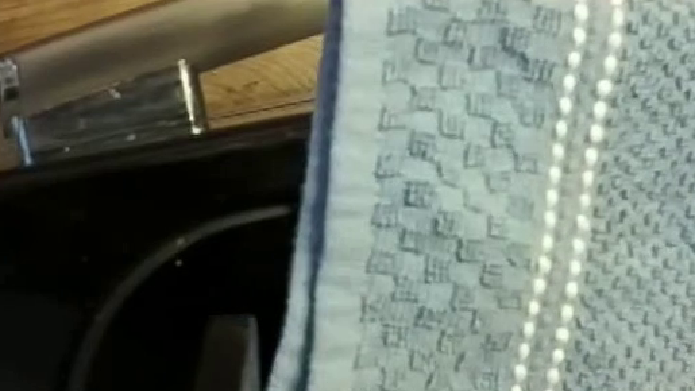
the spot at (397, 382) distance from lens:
23.3 centimetres
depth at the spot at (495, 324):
23.7 centimetres
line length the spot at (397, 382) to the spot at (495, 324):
2.8 centimetres
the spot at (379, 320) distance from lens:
23.0 centimetres
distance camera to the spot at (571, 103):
23.6 centimetres
